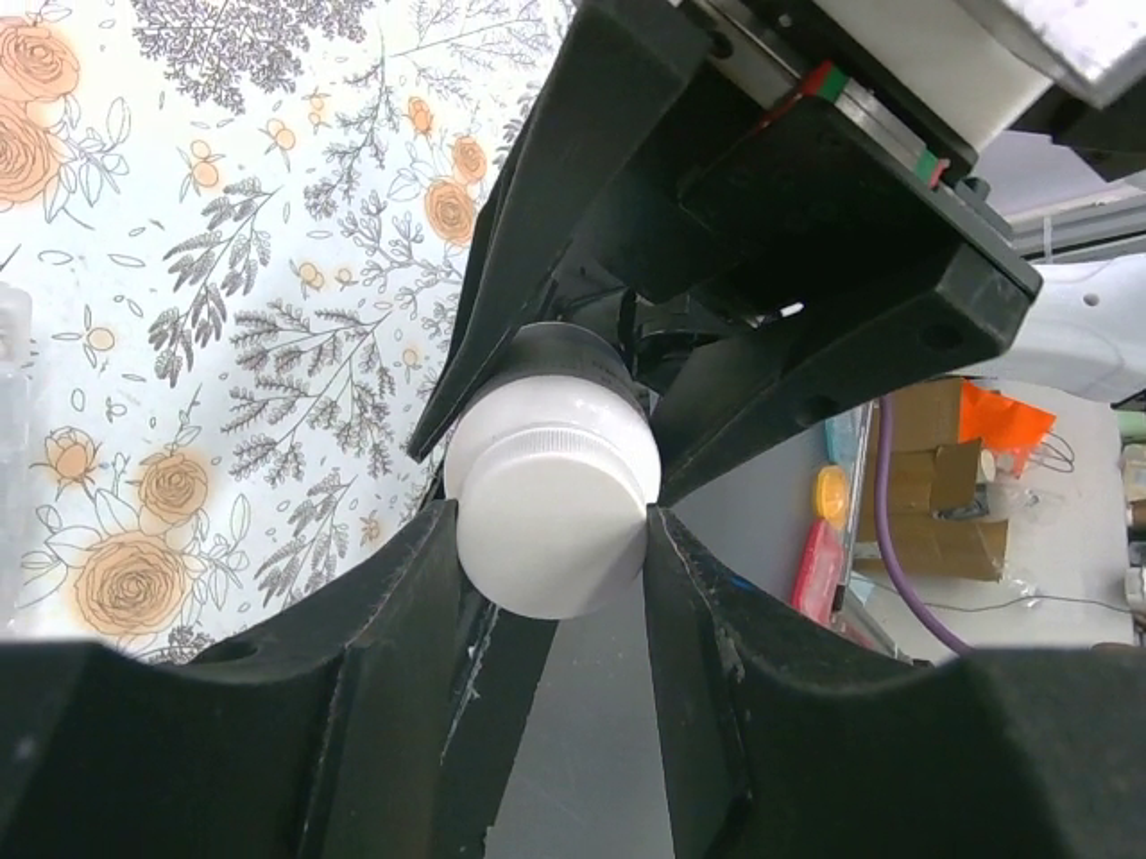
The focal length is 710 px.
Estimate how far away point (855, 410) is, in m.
0.845
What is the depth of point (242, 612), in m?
0.305
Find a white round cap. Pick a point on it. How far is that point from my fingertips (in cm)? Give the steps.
Where the fingertips would meet: at (552, 521), depth ≈ 14.9 cm
White round cap: at (550, 457), depth ≈ 13.1 cm
Ahead = object depth − fingertip depth = 13.1 − 14.9 = -1.8 cm
Right of the fingertips ≈ 0.0 cm
Down from the fingertips ≈ -1.4 cm
Distance = √(ahead² + right² + down²) = √((-1.8)² + 0.0² + (-1.4)²) = 2.3 cm
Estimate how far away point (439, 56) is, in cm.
41.8
